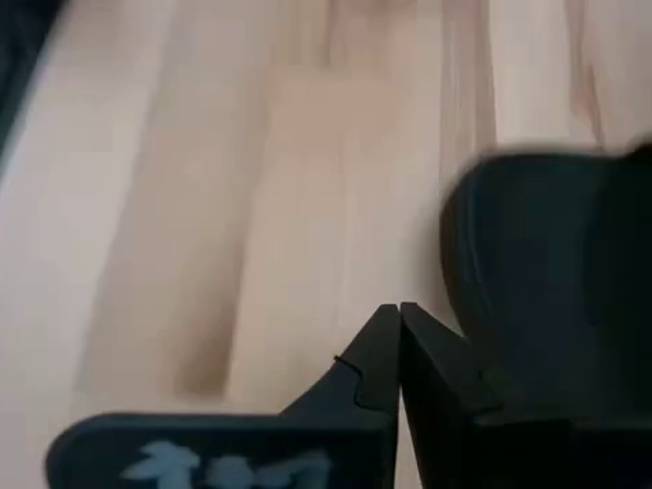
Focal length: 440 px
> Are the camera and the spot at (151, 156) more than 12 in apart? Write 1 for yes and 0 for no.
0
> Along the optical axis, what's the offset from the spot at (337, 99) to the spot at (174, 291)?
Estimated -1.0 in.
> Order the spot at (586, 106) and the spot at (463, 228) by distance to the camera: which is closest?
That would be the spot at (463, 228).
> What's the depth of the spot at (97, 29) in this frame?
Estimated at 7.3 in.
